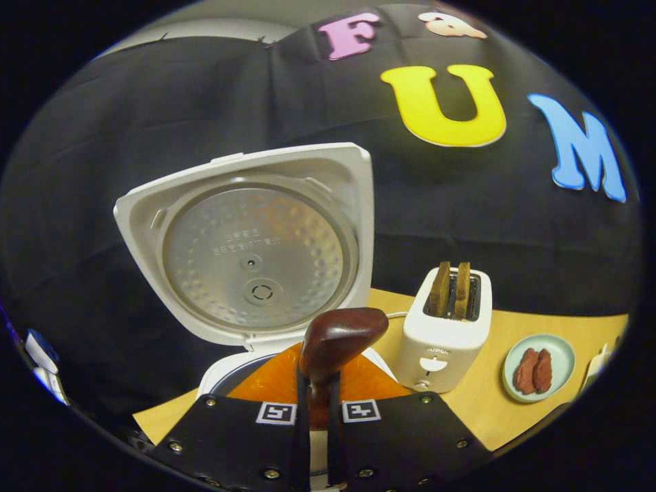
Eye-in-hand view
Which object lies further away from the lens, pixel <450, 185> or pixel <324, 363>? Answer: Pixel <450, 185>.
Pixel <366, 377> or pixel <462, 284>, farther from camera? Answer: Pixel <462, 284>.
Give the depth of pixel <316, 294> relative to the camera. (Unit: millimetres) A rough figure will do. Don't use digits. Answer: Two hundred thirty millimetres.
